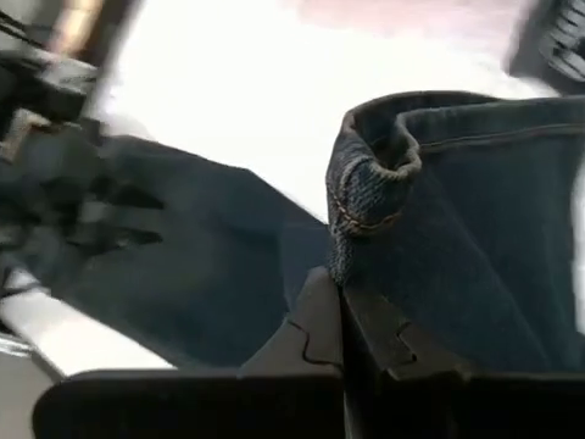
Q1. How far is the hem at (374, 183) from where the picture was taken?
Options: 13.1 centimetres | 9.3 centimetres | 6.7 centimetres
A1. 9.3 centimetres

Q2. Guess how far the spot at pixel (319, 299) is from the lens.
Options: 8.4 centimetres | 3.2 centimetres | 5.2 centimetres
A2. 8.4 centimetres

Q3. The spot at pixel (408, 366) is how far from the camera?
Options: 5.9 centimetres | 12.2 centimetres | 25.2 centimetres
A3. 5.9 centimetres

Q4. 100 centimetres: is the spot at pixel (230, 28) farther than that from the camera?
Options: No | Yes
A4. No

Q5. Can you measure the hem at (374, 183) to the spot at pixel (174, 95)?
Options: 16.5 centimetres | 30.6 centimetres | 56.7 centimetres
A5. 56.7 centimetres

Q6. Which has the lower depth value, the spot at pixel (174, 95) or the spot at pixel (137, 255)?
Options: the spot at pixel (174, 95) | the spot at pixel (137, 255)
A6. the spot at pixel (137, 255)

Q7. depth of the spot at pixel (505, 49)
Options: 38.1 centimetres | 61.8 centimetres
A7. 38.1 centimetres

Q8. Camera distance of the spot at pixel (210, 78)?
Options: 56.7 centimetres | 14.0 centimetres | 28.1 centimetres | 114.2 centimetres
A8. 56.7 centimetres

